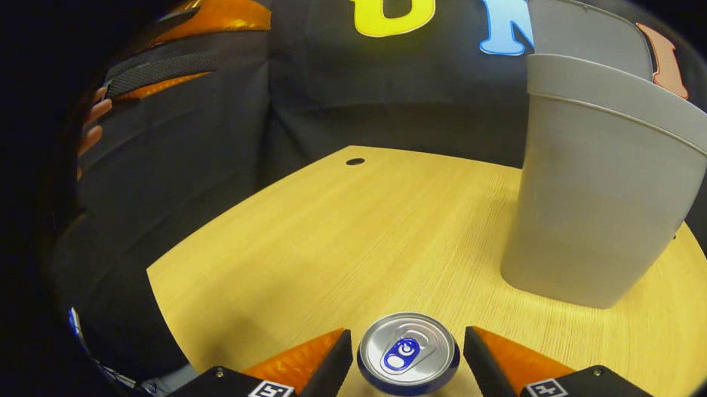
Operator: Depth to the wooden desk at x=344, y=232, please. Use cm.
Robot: 40.2cm
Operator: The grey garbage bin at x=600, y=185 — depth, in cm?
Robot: 12.7cm
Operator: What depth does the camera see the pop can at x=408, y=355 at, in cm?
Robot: 10.7cm
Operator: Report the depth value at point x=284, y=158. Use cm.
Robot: 101.3cm
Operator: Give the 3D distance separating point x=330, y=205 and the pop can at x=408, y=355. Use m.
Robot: 0.409m
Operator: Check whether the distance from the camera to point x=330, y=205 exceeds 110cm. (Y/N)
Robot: N
